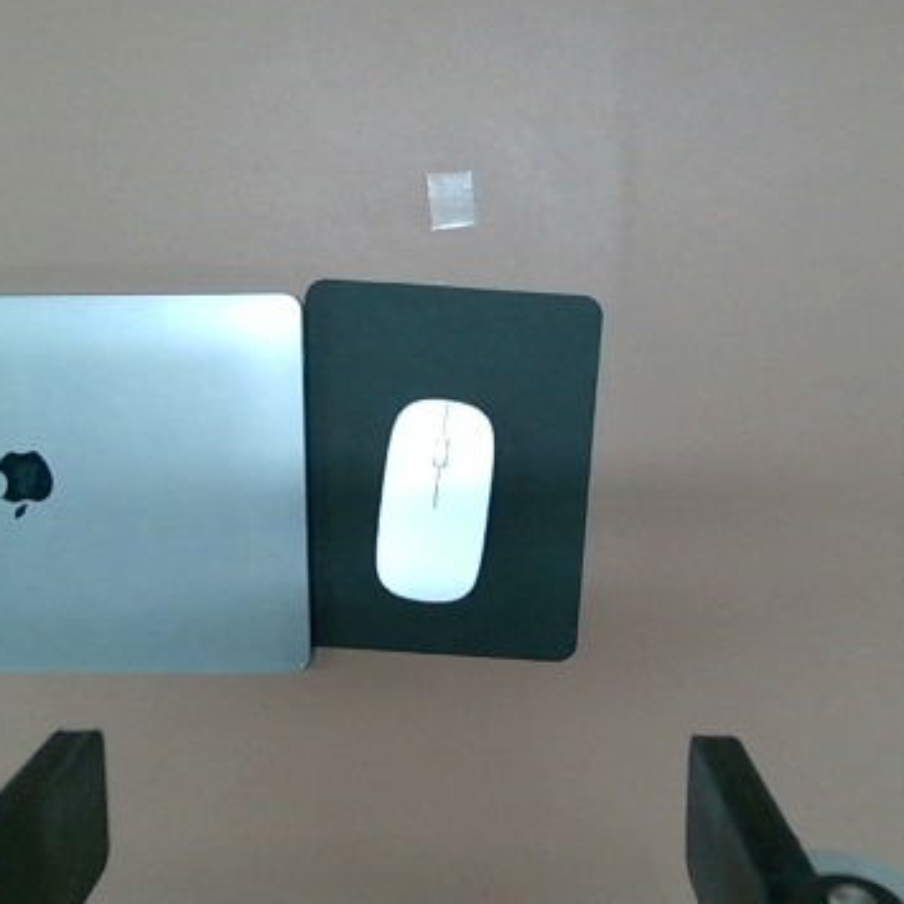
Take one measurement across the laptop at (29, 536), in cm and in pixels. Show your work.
Physical span: about 20.6 cm
Edges: (29, 299), (29, 670)
Apparent span = 670 - 299 = 371 px
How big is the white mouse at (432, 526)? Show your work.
Physical span: about 10.9 cm
Edges: (425, 602), (445, 402)
Apparent span = sqrt((445 - 425)^2 + (602 - 402)^2) = 201 px
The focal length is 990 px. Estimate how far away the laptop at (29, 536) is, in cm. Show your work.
Distance from the camera = focal length * physical span / apparent span = 990 * 20.6 / 371 = 55.0 cm
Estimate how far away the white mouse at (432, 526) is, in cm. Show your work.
Distance from the camera = focal length * physical span / apparent span = 990 * 10.9 / 201 = 53.7 cm
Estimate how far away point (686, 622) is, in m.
0.557
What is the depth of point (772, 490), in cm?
54.9
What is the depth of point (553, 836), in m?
0.569
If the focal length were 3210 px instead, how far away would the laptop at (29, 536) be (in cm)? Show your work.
Distance from the camera = focal length * physical span / apparent span = 3210 * 20.6 / 371 = 178.2 cm
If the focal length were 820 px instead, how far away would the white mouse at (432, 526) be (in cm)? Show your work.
Distance from the camera = focal length * physical span / apparent span = 820 * 10.9 / 201 = 44.5 cm
